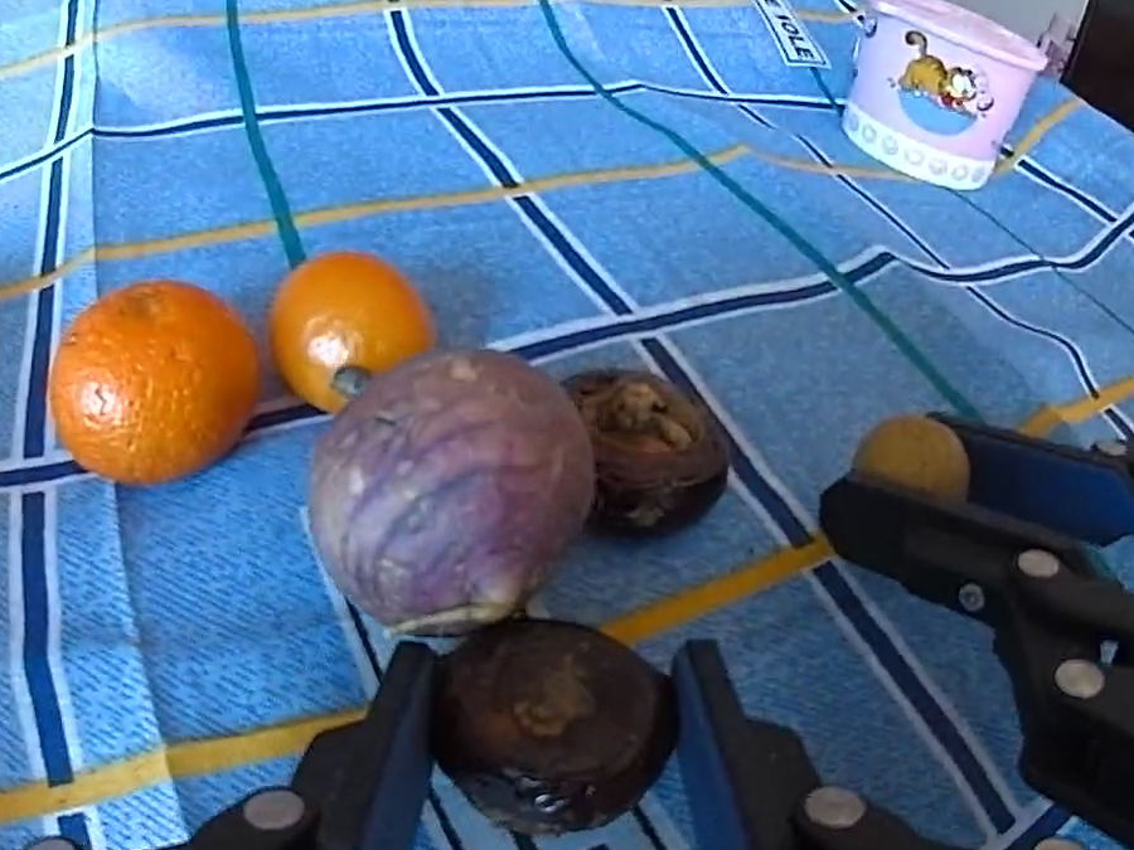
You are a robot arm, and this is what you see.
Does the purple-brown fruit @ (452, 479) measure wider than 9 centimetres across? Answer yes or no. No.
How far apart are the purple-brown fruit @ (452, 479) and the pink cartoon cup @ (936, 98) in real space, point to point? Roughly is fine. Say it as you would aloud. Thirty-three centimetres.
